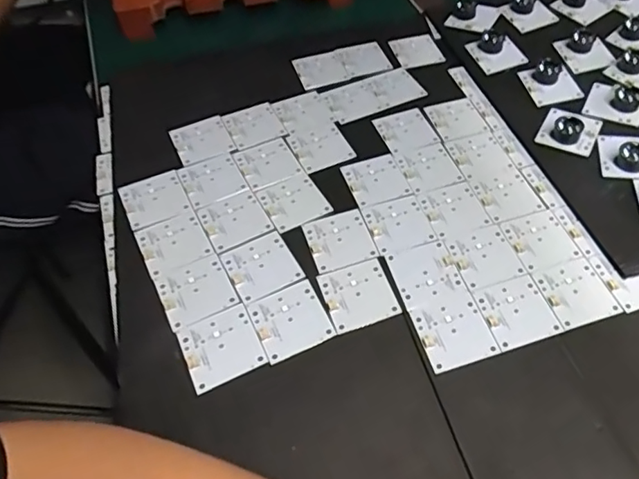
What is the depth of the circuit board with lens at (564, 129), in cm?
45.4
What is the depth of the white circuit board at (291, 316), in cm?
35.1
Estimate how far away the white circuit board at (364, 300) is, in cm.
36.4
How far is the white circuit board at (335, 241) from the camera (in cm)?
39.0
